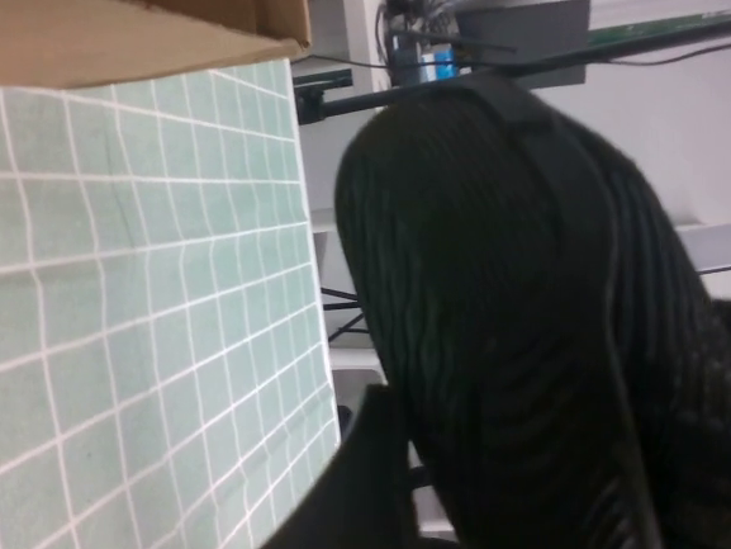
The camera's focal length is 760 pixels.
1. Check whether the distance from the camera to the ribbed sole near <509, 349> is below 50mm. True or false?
False.
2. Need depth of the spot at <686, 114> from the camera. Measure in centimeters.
201.9cm.
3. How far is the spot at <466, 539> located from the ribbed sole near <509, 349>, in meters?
0.026m.
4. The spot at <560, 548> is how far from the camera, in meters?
0.087m.
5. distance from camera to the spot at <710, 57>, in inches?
78.4in.
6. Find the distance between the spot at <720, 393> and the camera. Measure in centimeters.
8.3cm.
